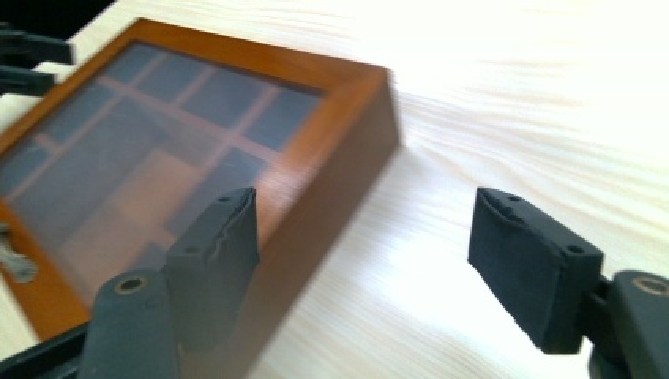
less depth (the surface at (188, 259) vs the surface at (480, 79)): The surface at (188, 259)
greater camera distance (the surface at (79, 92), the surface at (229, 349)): The surface at (79, 92)
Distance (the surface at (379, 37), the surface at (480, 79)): 9.9 cm
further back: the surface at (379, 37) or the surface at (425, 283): The surface at (379, 37)
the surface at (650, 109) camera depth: 19.2 cm
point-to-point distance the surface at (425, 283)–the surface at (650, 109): 16.2 cm
